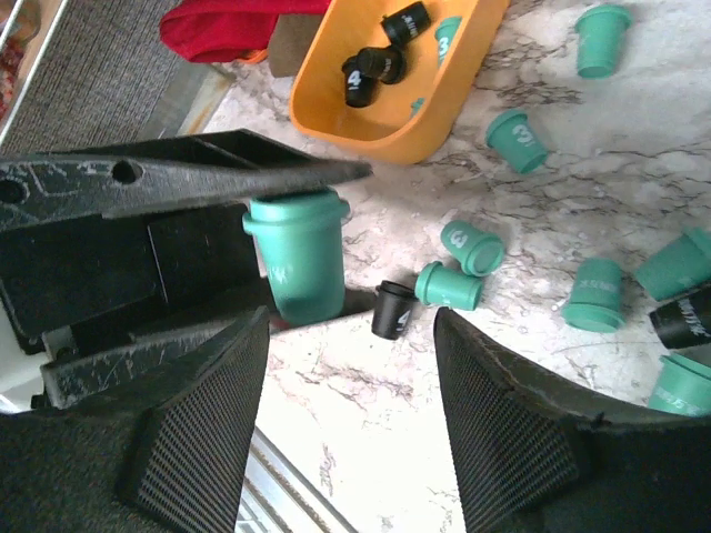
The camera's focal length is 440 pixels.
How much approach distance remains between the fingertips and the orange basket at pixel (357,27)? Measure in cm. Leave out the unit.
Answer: 39.4
